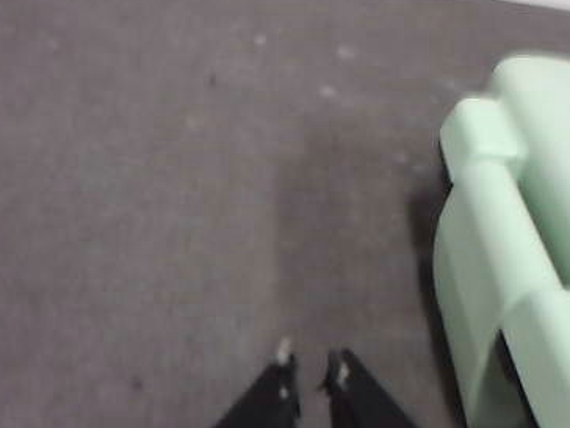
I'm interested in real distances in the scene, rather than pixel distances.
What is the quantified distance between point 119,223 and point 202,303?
6.1cm

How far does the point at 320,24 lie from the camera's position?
55.9 centimetres

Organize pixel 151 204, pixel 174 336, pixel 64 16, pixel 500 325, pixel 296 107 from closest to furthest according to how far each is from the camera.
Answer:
pixel 500 325, pixel 174 336, pixel 151 204, pixel 296 107, pixel 64 16

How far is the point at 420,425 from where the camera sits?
0.257 m

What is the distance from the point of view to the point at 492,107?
11.81 inches

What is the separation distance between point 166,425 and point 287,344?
2.26 inches

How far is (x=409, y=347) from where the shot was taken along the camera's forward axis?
0.943 ft

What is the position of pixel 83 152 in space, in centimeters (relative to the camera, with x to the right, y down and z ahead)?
(-10.1, -3.1, 36.2)

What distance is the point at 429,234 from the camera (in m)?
0.353

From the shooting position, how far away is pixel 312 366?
0.272 m

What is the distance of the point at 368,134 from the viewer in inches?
16.81

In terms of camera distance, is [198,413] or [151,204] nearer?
[198,413]

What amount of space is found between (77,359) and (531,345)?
156 millimetres

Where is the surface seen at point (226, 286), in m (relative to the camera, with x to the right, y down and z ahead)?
(-0.025, 0.030, 0.301)

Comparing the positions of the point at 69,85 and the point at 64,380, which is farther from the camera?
the point at 69,85

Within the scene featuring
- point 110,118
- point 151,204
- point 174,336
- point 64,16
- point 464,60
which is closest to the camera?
point 174,336

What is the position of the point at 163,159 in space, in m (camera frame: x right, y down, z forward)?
(-0.062, -0.028, 0.369)

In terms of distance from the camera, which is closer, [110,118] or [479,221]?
[479,221]

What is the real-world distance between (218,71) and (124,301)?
221 millimetres

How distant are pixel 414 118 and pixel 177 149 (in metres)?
0.161

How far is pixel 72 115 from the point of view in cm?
38.9

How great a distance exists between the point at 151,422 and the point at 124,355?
31mm

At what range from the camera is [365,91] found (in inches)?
18.72
